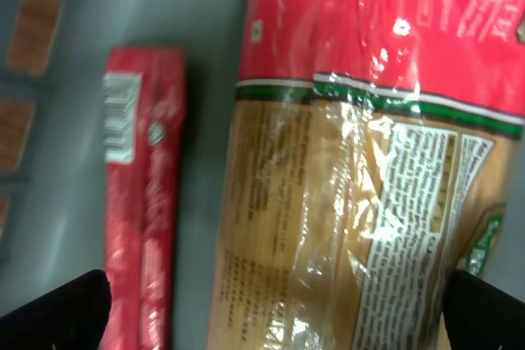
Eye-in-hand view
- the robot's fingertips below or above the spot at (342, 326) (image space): Above.
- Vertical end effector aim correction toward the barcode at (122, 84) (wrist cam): Up.
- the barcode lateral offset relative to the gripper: Left 5.1cm.
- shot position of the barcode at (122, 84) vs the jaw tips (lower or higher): Higher.
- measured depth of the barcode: 10.9cm.
